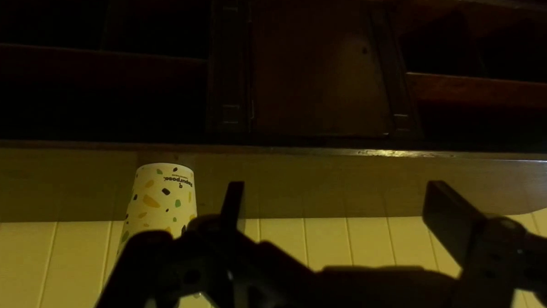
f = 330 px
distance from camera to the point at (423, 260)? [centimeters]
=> Somewhere near 62.2cm.
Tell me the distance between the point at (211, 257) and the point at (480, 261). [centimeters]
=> Roughly 7.7cm.
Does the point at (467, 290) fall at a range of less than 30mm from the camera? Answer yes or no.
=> No.
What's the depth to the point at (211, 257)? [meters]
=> 0.105m from the camera.
